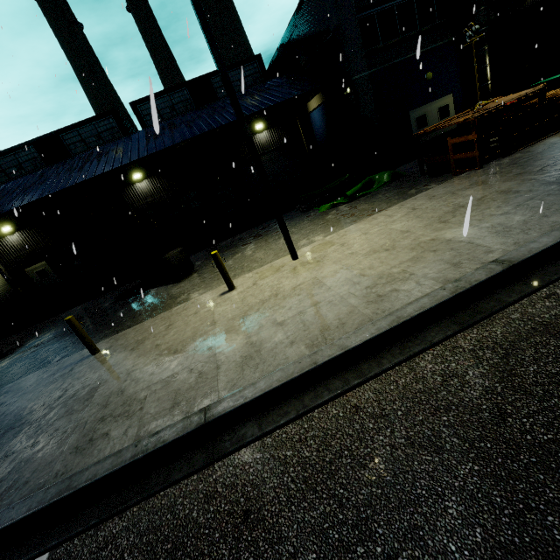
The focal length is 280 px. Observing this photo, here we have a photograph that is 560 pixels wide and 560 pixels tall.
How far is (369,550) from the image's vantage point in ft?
7.27

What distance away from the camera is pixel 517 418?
265cm

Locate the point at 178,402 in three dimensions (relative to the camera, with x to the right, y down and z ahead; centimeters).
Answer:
(-157, 191, 435)

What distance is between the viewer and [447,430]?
279 centimetres

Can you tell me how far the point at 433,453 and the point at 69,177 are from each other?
64.1ft

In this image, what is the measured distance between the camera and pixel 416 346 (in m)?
3.82

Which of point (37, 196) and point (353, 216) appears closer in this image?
point (353, 216)

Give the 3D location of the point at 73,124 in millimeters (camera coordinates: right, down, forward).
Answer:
(-15220, -11423, 20594)

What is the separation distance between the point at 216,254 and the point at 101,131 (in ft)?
68.7

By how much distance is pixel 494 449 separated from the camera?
8.20ft

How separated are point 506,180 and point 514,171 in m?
0.75

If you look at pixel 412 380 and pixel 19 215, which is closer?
pixel 412 380

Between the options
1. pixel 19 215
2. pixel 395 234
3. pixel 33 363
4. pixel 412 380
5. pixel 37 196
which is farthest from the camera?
pixel 19 215

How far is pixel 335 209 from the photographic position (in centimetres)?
1286

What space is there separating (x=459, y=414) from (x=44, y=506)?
16.6 feet

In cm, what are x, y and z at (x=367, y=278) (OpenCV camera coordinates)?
(174, -3, 561)

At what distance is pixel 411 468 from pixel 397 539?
1.89 ft

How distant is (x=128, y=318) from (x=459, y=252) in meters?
10.0

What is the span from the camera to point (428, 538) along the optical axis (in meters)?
2.15

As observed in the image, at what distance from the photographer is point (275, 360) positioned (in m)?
4.39

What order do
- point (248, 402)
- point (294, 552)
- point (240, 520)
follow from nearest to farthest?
1. point (294, 552)
2. point (240, 520)
3. point (248, 402)

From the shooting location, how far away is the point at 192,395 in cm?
440

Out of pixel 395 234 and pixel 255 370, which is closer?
pixel 255 370
